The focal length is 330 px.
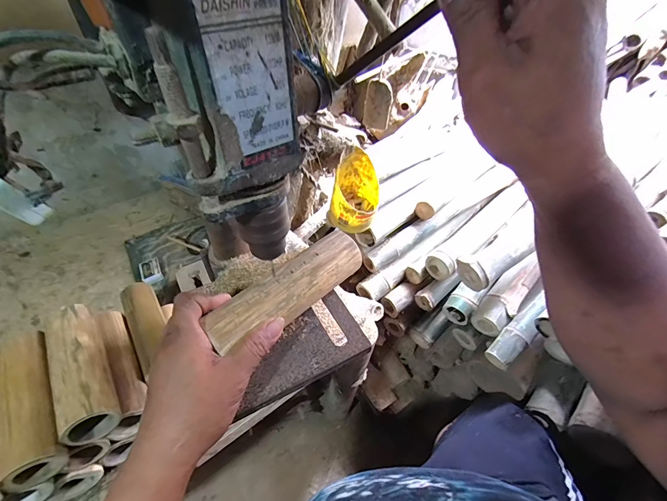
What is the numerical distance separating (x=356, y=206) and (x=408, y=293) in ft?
0.83

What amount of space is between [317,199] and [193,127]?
0.83 metres

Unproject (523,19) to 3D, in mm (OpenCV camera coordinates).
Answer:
(89, -109, 156)

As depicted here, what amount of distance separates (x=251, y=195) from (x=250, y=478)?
939 mm

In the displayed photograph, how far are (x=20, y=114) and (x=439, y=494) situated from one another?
94.9 centimetres

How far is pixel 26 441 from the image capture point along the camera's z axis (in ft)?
1.12

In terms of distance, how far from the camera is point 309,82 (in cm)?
24.4

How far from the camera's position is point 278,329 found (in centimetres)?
29.5

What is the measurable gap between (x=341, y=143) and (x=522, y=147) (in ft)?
1.48

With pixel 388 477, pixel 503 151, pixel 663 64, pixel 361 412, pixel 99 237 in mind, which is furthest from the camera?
pixel 663 64

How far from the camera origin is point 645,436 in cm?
24.6

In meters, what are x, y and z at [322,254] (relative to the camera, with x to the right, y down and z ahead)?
(-0.011, 0.005, 0.343)

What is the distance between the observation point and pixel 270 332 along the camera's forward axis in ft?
0.95

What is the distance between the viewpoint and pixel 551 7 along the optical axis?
0.15 m

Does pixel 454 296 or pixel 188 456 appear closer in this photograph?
pixel 188 456

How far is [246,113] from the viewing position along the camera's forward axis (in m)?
0.18

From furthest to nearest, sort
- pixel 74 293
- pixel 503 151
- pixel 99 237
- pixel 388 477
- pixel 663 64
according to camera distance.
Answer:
pixel 663 64
pixel 99 237
pixel 74 293
pixel 388 477
pixel 503 151

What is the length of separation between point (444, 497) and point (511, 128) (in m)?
0.33

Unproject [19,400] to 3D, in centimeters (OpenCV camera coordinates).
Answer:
(-34.9, 16.6, 36.9)

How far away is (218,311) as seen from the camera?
0.29 meters

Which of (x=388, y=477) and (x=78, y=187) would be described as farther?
(x=78, y=187)

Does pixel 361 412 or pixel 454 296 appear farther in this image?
pixel 361 412

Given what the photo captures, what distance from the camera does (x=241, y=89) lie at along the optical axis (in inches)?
6.70
